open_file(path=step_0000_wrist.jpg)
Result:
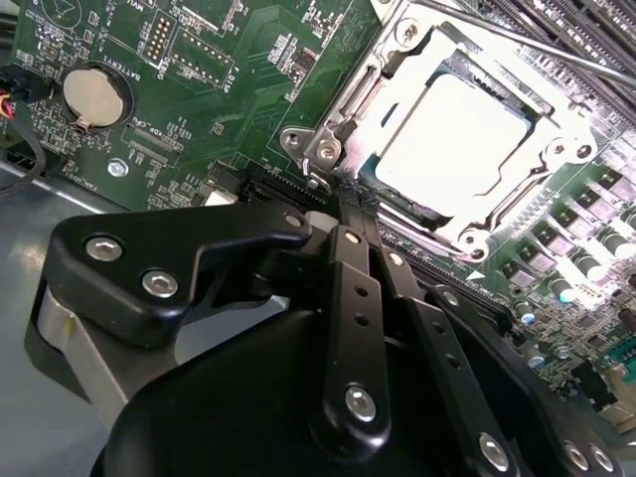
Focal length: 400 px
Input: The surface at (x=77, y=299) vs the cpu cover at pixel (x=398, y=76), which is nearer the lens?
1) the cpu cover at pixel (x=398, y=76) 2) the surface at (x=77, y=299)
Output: 2) the surface at (x=77, y=299)
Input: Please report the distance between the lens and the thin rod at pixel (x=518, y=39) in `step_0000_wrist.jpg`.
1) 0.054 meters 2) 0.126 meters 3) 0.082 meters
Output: 2) 0.126 meters
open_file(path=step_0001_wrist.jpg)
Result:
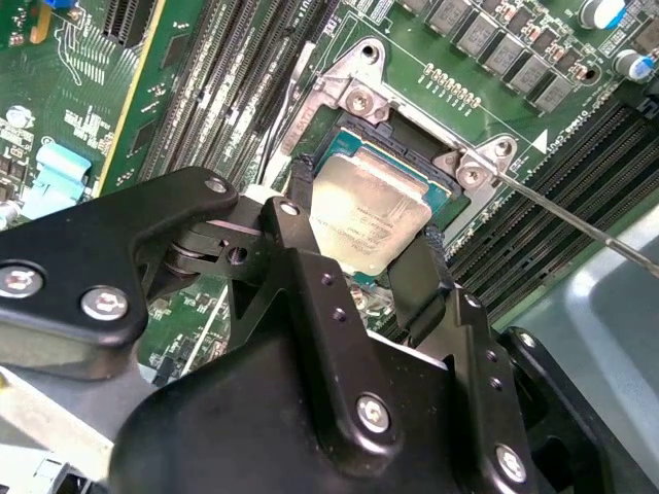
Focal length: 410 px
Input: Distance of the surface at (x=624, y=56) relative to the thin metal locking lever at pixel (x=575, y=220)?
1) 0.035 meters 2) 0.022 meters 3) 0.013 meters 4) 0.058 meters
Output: 4) 0.058 meters
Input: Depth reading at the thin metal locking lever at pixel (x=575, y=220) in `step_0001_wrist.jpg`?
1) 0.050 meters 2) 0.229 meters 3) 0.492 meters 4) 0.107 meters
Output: 4) 0.107 meters
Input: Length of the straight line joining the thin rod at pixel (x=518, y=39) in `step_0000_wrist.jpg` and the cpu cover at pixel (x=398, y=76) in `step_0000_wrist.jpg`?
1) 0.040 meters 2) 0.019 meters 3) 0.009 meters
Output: 1) 0.040 meters
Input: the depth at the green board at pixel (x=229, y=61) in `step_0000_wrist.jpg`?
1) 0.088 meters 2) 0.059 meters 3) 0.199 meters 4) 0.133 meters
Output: 4) 0.133 meters
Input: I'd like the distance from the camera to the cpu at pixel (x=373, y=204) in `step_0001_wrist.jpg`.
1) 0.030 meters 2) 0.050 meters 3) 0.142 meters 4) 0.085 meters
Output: 3) 0.142 meters
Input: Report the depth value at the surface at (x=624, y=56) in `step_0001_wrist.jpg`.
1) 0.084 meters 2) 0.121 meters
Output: 2) 0.121 meters
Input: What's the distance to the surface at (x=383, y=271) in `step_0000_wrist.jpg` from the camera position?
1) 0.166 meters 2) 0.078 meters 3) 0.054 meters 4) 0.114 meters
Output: 4) 0.114 meters
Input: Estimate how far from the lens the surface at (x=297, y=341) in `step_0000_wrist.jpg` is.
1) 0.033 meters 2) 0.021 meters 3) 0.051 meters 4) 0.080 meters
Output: 4) 0.080 meters
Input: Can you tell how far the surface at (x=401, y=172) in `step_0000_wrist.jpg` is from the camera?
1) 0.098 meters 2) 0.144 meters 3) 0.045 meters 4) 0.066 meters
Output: 2) 0.144 meters
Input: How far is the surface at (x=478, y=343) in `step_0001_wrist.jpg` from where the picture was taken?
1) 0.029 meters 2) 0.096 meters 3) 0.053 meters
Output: 2) 0.096 meters
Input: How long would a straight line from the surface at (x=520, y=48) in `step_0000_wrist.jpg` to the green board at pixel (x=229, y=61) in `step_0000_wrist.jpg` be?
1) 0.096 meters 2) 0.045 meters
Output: 1) 0.096 meters
